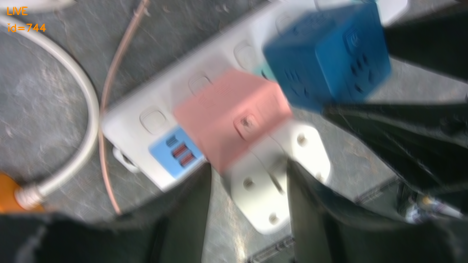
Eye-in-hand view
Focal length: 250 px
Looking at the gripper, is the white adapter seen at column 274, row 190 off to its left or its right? right
